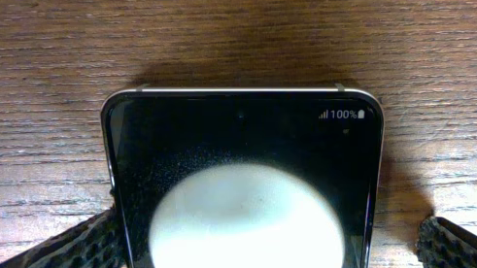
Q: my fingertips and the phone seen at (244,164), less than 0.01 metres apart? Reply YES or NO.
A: NO
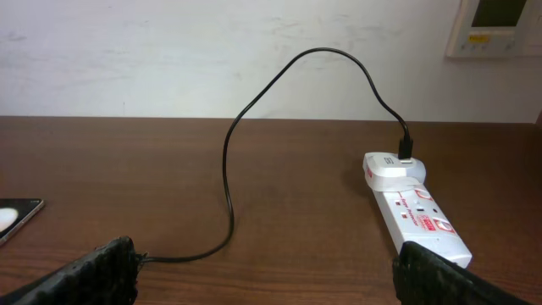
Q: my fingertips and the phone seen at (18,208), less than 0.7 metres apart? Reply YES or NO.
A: YES
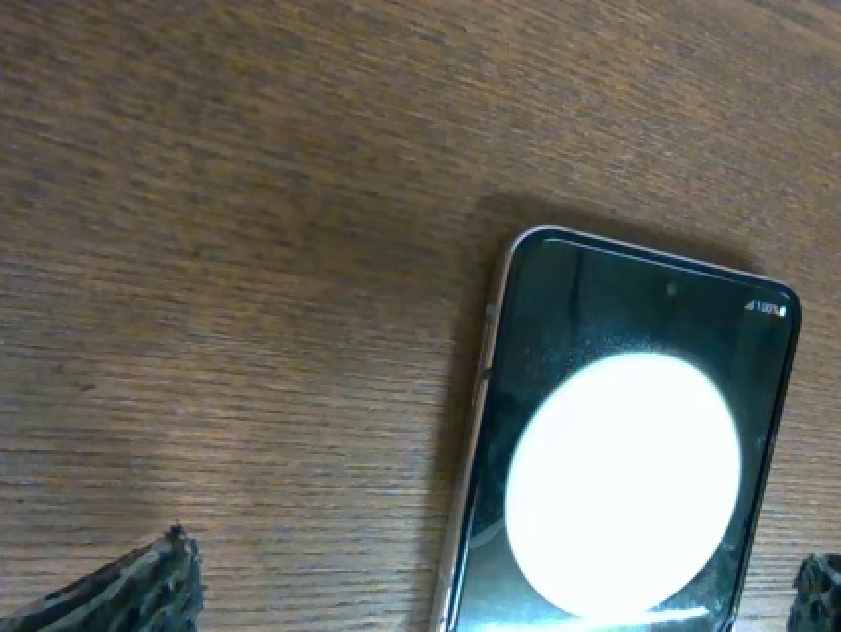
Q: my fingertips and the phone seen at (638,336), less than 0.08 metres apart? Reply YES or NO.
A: YES
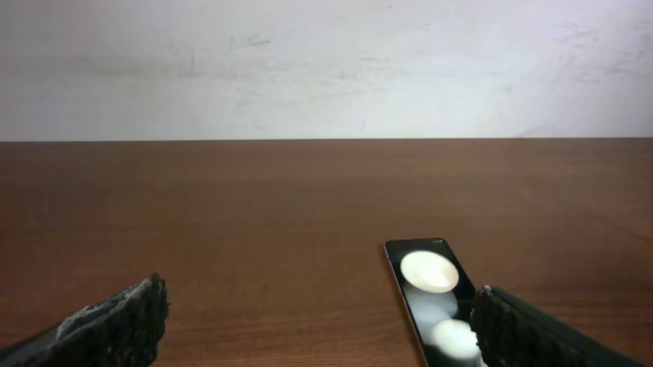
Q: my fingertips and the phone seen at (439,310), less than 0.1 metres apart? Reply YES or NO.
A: NO
